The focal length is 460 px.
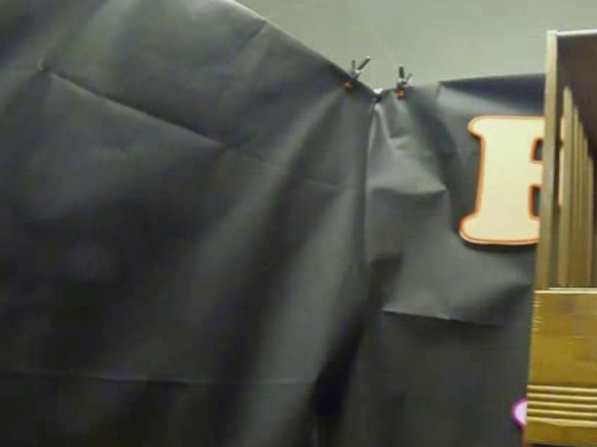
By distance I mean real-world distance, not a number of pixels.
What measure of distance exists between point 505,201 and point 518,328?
0.882ft

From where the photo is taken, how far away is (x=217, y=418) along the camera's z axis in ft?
1.698

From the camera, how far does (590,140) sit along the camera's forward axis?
0.614 meters

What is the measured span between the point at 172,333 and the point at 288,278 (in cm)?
21.3

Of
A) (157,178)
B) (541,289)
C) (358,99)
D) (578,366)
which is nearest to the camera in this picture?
(578,366)

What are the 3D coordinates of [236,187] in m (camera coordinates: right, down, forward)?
(-0.089, -0.058, 0.629)

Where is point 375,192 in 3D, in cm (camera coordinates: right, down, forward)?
(14.2, -6.7, 84.4)

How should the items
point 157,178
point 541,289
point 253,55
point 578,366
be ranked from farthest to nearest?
point 253,55
point 157,178
point 541,289
point 578,366

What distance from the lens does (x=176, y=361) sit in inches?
20.03

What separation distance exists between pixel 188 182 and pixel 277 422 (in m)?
0.375

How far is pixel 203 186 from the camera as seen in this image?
58.9 centimetres

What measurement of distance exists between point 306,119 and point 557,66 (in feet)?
1.381

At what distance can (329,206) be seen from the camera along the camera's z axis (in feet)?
2.531

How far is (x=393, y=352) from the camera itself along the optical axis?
74.7 centimetres

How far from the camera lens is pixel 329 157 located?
0.798 m

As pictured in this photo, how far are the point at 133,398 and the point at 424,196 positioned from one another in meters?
0.629

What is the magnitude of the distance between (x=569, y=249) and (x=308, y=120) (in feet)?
1.618

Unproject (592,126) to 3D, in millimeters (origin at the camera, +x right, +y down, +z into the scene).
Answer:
(433, -200, 586)

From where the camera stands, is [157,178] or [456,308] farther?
[456,308]

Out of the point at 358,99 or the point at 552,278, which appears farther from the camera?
the point at 358,99

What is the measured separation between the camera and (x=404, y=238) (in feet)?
2.644

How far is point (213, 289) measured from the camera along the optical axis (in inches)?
22.44

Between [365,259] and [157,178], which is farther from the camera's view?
[365,259]
